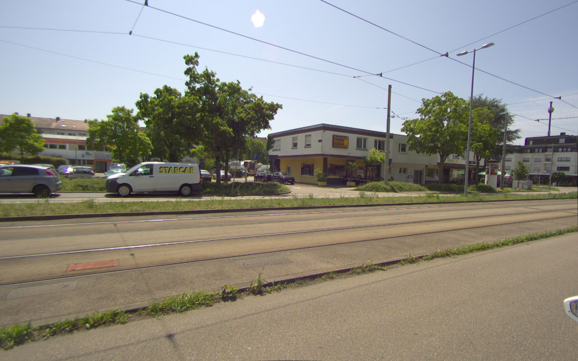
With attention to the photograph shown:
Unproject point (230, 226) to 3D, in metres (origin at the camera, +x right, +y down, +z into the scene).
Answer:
(-1.71, 1.19, 8.35)

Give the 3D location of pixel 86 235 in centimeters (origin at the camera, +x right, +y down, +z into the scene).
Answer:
(-469, 116, 679)

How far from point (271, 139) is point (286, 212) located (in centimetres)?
3494

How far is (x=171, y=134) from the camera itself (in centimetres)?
2122

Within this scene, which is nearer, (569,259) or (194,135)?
(569,259)

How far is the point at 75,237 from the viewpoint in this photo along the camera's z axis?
658cm

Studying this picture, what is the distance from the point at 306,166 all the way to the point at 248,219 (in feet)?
105

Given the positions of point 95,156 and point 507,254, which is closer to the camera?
point 507,254

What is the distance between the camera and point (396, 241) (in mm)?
7033

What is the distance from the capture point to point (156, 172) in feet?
55.3

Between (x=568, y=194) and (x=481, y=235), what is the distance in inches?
1139

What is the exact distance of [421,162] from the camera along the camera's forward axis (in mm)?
47332

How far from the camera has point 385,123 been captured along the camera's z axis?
100 ft

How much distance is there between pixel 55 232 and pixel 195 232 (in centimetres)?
320

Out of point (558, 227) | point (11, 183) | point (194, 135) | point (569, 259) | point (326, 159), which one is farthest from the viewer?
point (326, 159)

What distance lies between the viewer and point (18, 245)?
5.81m

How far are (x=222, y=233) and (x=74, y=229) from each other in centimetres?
365

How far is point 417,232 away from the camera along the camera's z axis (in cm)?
824

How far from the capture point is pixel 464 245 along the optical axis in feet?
21.8

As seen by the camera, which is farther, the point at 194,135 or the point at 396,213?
the point at 194,135

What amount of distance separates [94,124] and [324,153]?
94.6ft

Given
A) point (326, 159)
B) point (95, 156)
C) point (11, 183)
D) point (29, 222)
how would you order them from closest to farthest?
point (29, 222), point (11, 183), point (326, 159), point (95, 156)

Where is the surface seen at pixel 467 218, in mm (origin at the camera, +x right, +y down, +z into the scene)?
(6597, 1296, 11128)
